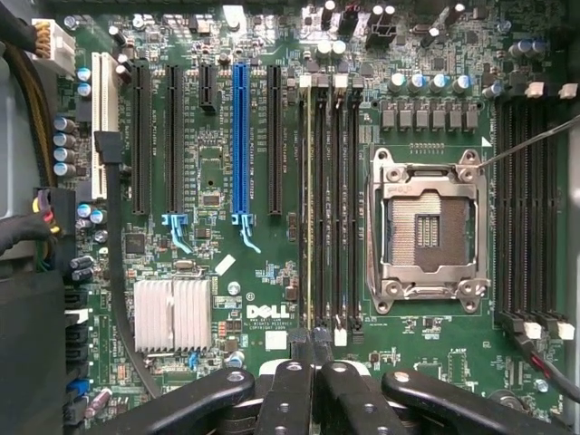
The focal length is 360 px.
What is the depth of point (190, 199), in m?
0.222
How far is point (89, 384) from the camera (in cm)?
22.1
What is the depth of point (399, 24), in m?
0.224
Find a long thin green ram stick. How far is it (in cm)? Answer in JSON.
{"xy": [310, 200], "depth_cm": 22.0}
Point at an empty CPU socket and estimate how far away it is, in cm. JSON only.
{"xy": [426, 222], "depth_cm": 22.3}
